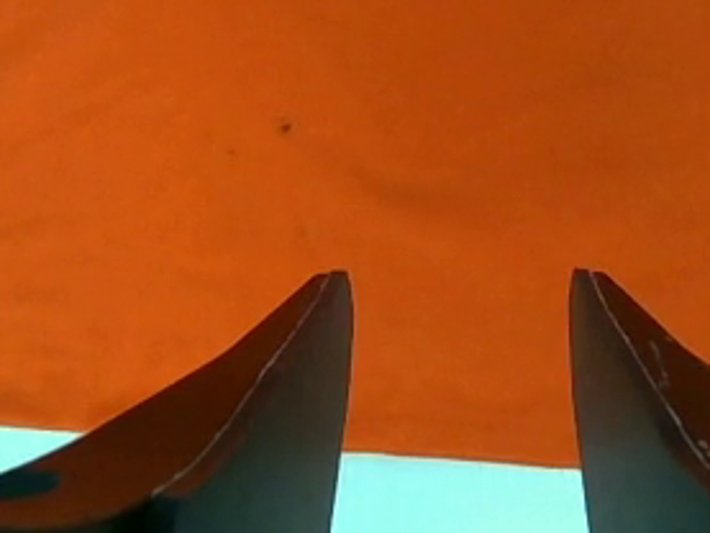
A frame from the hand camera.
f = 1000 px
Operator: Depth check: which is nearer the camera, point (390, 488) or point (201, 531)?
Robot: Point (201, 531).
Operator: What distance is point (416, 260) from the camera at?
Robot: It's 13.4 inches away.
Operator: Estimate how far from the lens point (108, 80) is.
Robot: Depth: 13.6 inches.
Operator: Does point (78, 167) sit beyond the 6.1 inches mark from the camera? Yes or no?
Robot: yes
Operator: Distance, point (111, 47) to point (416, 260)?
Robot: Close to 4.9 inches.
